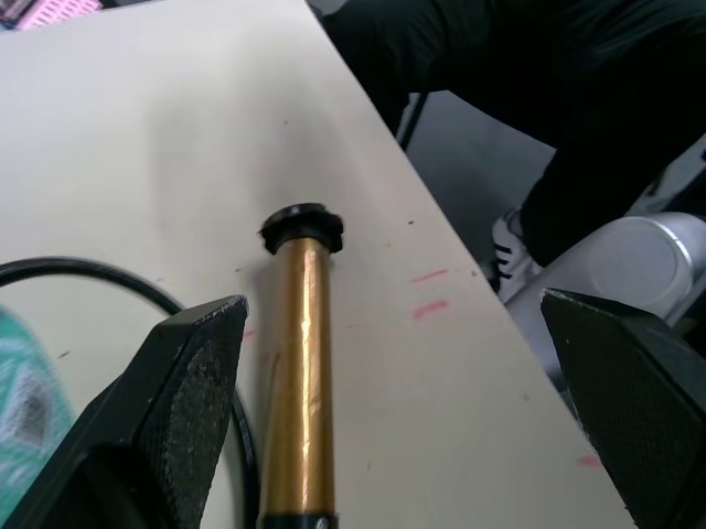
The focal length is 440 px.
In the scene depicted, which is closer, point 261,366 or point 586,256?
point 261,366

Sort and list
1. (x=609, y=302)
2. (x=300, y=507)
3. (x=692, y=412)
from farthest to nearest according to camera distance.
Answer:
(x=300, y=507), (x=609, y=302), (x=692, y=412)

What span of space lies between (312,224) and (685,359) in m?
0.170

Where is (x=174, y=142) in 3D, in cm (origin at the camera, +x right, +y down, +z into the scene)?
(-12.7, -8.7, 30.7)

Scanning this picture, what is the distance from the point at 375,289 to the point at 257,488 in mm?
108

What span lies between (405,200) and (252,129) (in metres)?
0.128

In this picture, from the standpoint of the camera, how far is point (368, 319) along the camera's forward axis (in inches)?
8.60

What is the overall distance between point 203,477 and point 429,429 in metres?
0.129

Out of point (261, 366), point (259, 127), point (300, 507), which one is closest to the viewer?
point (300, 507)

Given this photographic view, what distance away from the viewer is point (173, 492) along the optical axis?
6.3 centimetres

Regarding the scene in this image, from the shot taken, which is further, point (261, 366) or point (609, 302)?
point (261, 366)

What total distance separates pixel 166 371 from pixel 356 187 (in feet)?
0.726

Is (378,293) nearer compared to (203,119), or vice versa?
(378,293)

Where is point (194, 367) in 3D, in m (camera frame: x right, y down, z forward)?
(-0.026, 0.017, 0.071)

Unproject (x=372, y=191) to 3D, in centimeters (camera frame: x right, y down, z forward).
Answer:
(1.2, -4.6, 27.2)

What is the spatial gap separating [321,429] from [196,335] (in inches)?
4.12

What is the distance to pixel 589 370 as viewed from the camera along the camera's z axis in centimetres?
8.4

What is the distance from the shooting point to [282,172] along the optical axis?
284 millimetres

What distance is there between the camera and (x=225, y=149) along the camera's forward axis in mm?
301

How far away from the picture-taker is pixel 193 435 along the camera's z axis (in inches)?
2.75

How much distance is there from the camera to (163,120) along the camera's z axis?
32.4 centimetres

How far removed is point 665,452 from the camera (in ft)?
0.208

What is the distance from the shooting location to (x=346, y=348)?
0.685ft
